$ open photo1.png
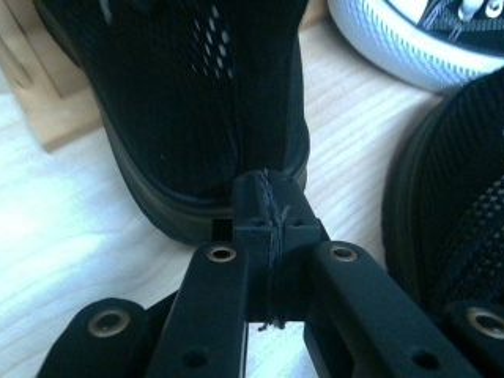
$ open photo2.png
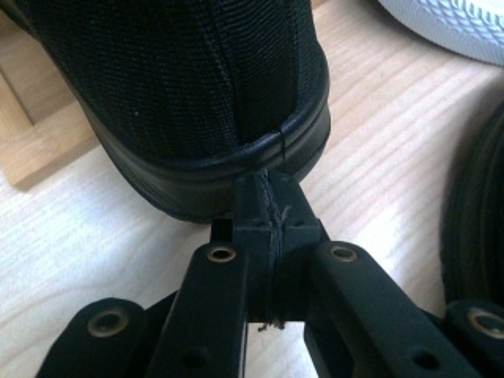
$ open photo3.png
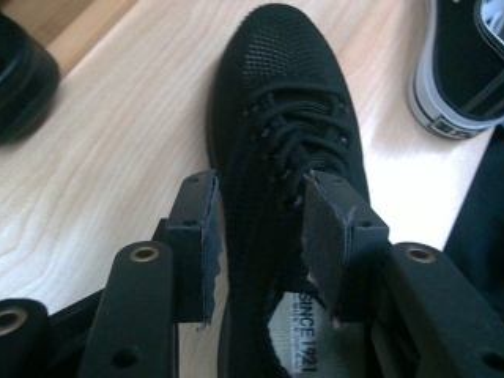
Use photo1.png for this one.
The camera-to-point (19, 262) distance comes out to 155 mm.
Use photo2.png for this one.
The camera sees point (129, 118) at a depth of 102 mm.
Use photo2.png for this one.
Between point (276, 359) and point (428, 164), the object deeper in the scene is point (428, 164).
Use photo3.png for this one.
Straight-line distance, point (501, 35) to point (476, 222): 133 mm.
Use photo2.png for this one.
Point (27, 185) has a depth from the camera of 146 mm.
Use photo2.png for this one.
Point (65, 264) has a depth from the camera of 141 mm.
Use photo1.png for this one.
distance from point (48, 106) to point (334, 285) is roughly 179 mm
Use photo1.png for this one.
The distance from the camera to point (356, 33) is 211 mm.
